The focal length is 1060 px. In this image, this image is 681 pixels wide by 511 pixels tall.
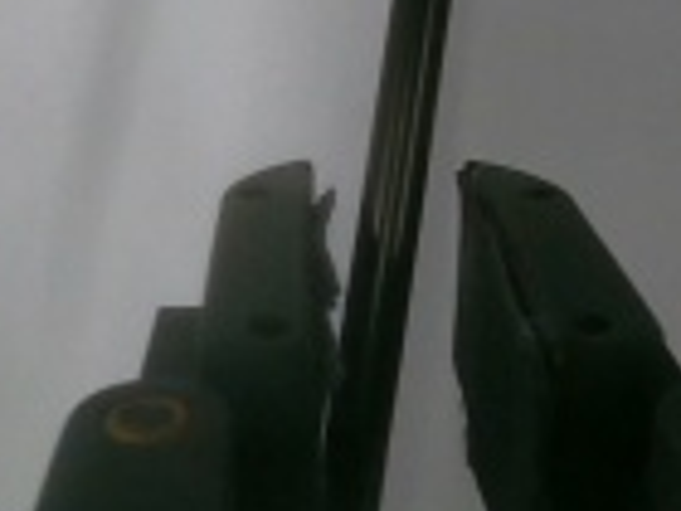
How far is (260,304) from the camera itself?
0.09 meters

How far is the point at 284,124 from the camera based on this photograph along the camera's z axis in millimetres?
157

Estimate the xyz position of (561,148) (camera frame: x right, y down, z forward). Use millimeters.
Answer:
(34, -17, 163)

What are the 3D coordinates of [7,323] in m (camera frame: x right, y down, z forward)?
(-0.048, 0.010, 0.148)

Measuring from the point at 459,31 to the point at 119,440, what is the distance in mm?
109

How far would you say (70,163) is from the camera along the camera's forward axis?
0.496ft

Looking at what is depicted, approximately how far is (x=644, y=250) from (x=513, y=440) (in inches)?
3.43

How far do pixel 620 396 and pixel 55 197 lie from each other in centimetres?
9.8

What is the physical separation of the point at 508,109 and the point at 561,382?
0.09 metres

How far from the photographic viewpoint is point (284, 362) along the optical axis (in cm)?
8.0

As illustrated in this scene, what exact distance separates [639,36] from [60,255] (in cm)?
9.5

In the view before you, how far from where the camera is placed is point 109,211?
15.2 cm

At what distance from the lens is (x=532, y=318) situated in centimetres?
8.3

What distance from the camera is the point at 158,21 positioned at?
154 mm

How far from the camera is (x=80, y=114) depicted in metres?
0.15

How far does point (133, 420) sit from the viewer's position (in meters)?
0.07

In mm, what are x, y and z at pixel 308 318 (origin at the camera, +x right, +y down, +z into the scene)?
(-3, 5, 86)
